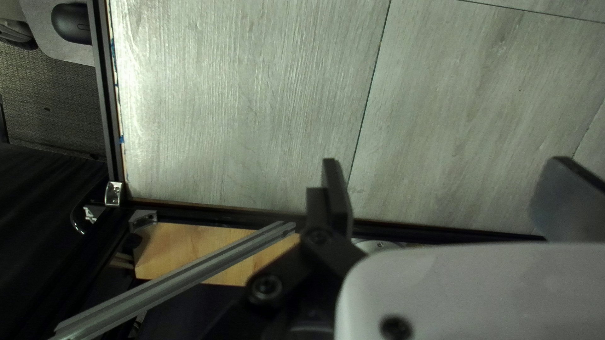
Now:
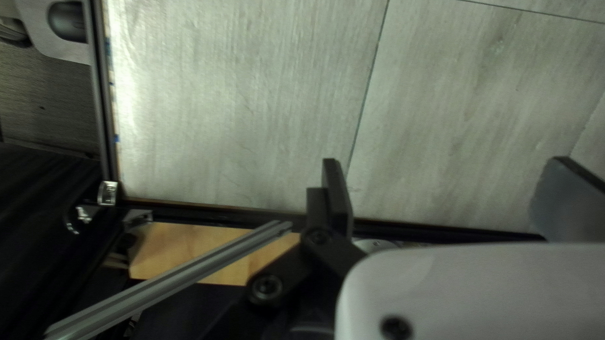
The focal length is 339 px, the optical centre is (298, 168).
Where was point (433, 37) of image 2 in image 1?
[435, 38]
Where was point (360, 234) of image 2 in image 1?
[363, 235]
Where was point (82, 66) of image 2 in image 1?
[86, 67]
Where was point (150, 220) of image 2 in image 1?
[155, 220]
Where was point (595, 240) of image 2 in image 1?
on the gripper
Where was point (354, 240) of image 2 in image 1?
[355, 240]
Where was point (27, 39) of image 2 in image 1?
[32, 41]
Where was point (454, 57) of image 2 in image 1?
[457, 57]
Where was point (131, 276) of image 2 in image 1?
[137, 276]
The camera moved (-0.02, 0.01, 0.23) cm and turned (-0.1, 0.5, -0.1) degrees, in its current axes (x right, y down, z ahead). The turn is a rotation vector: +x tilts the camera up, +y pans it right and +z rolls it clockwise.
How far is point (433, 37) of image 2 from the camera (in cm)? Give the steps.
In image 1: (435, 38)
Lens distortion: small
With the camera's turn undone = (435, 38) rotated by (0.1, -0.5, 0.1) degrees = (432, 38)
Parallax in x = 432 - 433 = -1 px, too small to triangulate
Depth ≈ 39.5 cm
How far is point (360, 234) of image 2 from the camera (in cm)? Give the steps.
In image 1: (363, 235)
Lens distortion: small
With the camera's turn undone = (363, 235) rotated by (0.1, -0.5, 0.1) degrees = (360, 234)
Parallax in x = 360 - 360 = 0 px, too small to triangulate
Depth ≈ 52.8 cm
